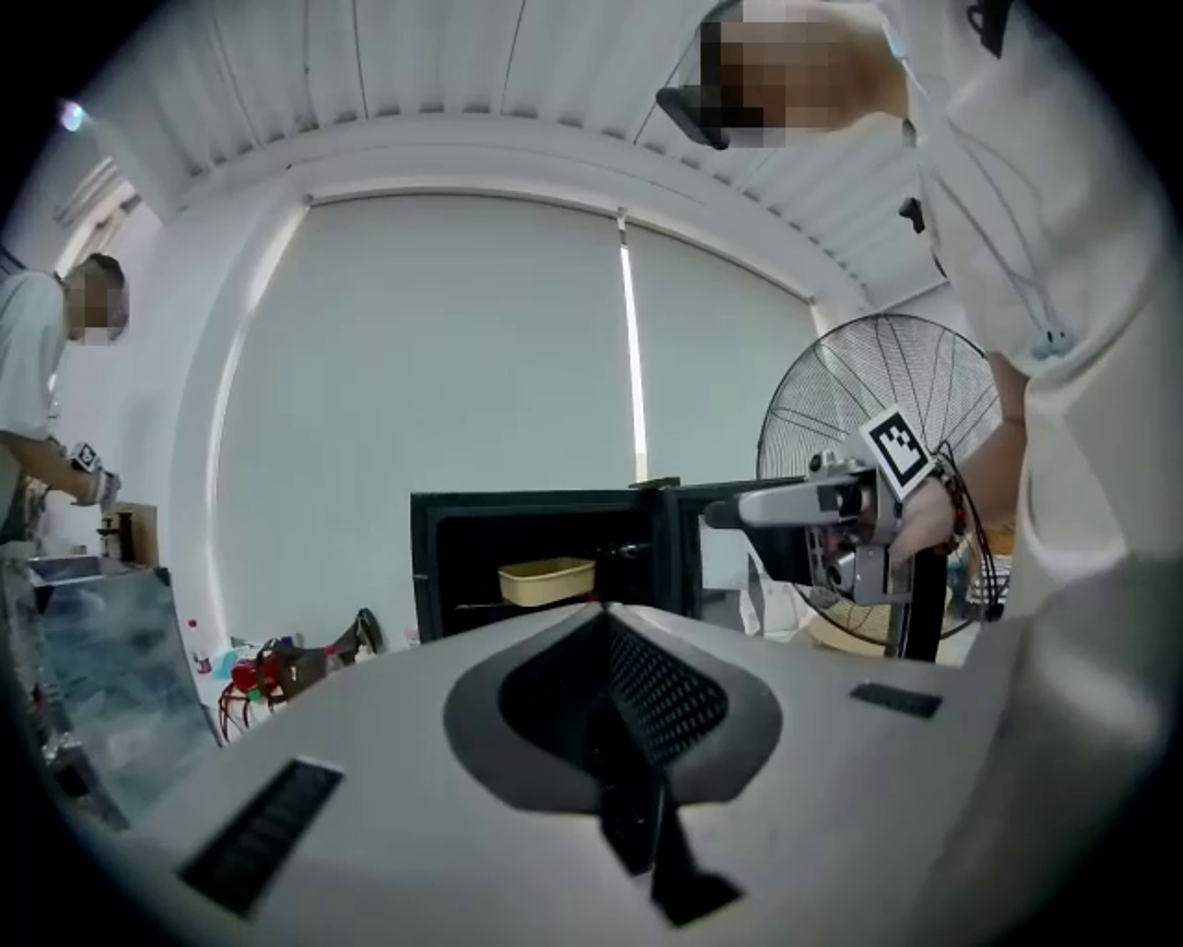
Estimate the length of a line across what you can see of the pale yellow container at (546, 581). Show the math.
Real size ~ 15.0 cm
Opposite edges: (502, 589), (593, 574)
Size in pixels = sqrt((593 - 502)**2 + (589 - 574)**2) = 92 px
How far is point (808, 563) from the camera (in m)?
0.211
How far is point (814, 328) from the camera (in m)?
1.704
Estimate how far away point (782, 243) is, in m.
1.393
